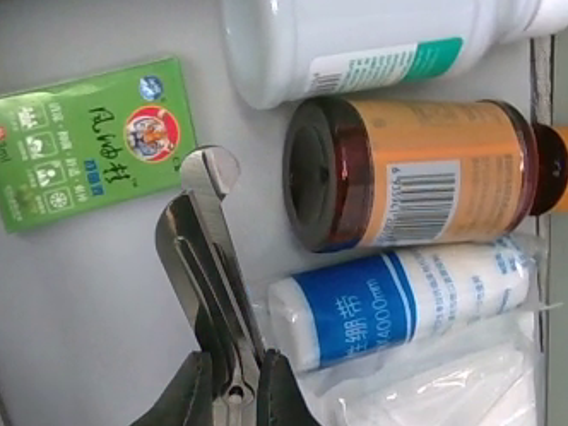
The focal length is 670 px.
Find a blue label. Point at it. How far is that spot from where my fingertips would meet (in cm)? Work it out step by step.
Where the fingertips would meet: at (239, 371), depth ~ 14.9 cm
Blue label: at (361, 298), depth ~ 20.6 cm
Ahead = object depth - fingertip depth = 20.6 - 14.9 = 5.7 cm
Right of the fingertips ~ 3.5 cm
Down from the fingertips ~ -1.5 cm
Total distance = sqrt(ahead**2 + right**2 + down**2) = sqrt(5.7**2 + 3.5**2 + (-1.5)**2) = 6.9 cm
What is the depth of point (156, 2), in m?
0.188
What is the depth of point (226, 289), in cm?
14.1
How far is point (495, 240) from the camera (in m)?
0.219
